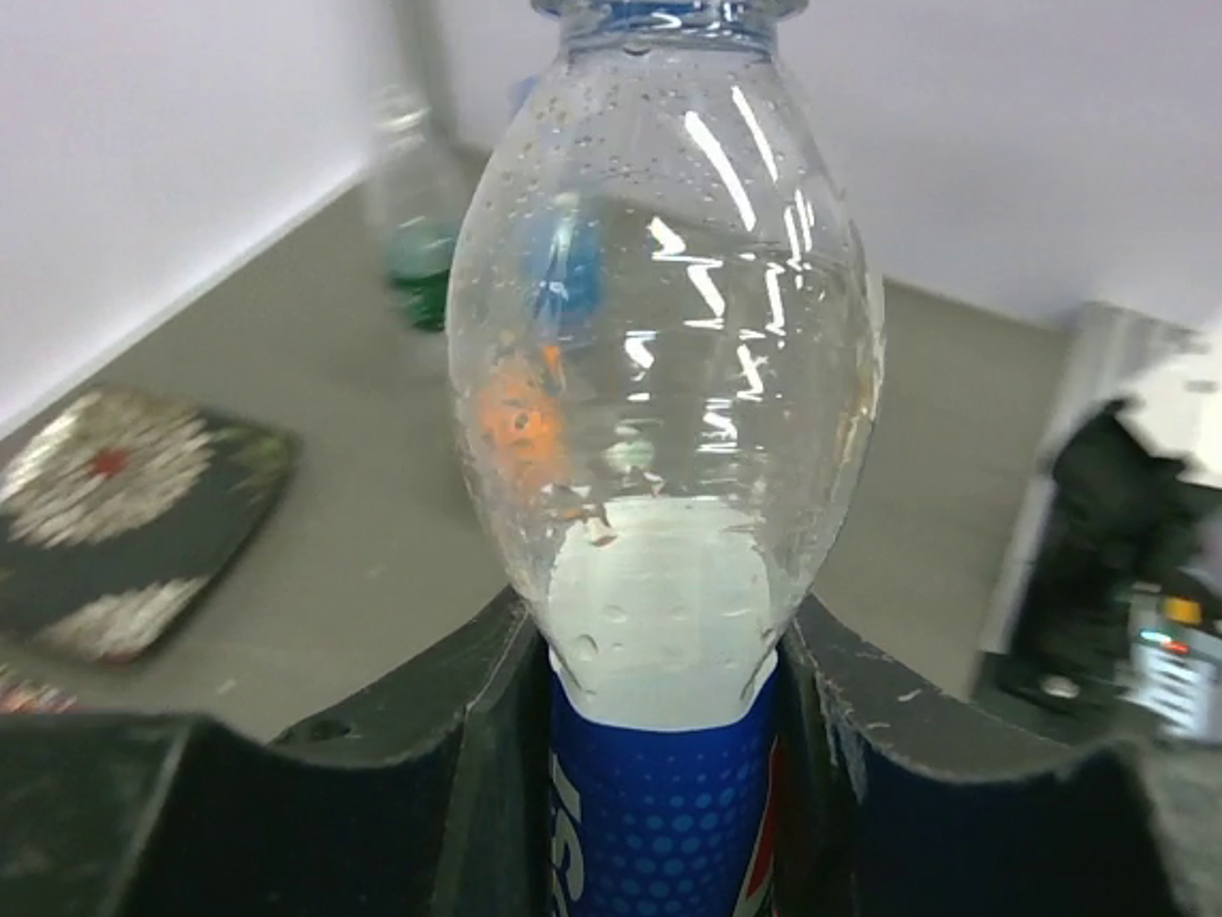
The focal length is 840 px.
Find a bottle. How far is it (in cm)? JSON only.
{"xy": [669, 338], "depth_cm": 8.8}
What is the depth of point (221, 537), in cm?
56.0
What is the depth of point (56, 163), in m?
0.62
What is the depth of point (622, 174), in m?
0.09
